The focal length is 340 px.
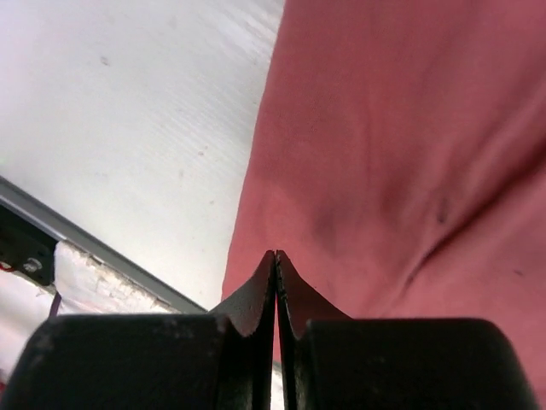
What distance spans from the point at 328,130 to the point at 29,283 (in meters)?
0.36

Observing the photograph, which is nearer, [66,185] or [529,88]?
[529,88]

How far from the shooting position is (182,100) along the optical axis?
0.16 meters

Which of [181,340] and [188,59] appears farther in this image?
[188,59]

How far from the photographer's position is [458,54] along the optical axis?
116 mm

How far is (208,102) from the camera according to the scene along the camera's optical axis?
16.0 cm

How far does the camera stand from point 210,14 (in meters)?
0.14

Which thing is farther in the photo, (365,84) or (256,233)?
(256,233)

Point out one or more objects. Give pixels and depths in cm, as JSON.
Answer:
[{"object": "cloth", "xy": [401, 137], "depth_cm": 14.1}]

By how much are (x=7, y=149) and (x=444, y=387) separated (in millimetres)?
292

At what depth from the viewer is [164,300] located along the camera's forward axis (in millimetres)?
276

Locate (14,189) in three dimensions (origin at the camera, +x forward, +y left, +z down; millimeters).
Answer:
(257, 206, -16)

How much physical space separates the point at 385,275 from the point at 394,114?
0.290 feet

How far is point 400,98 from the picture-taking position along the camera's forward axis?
0.435ft

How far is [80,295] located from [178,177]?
0.20m

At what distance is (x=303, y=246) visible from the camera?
0.19m

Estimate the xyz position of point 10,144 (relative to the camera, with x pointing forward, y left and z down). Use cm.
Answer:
(22.5, 18.3, -4.5)

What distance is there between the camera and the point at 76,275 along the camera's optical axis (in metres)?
0.28
